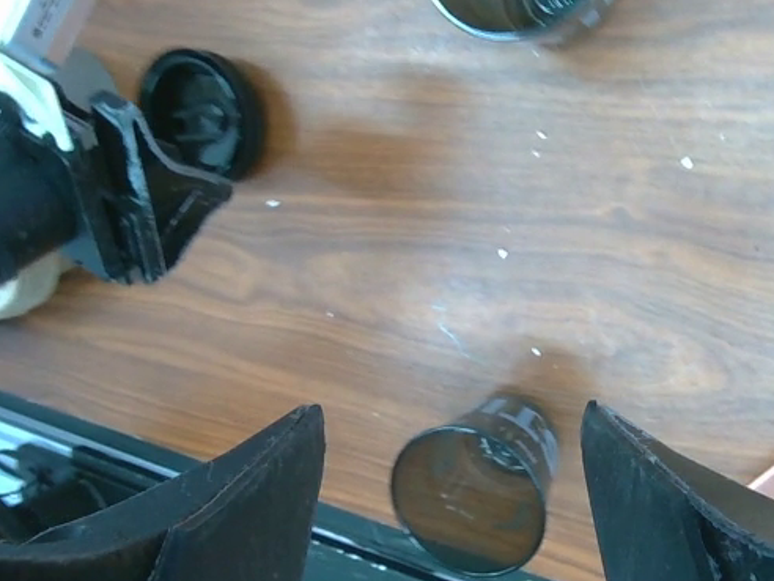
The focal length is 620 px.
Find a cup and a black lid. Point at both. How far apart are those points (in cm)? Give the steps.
Cup: pixel (472, 477), depth ≈ 34.4 cm
Black lid: pixel (200, 106), depth ≈ 42.1 cm
Offset in the image plane ≈ 30.0 cm
Depth offset = 42.1 - 34.4 = 7.7 cm
Total distance = √(offset in the image plane² + depth offset²) = √(30.0² + 7.7²) = 31.0 cm
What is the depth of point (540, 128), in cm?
35.9
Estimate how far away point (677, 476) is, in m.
0.096
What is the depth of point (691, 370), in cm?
36.1
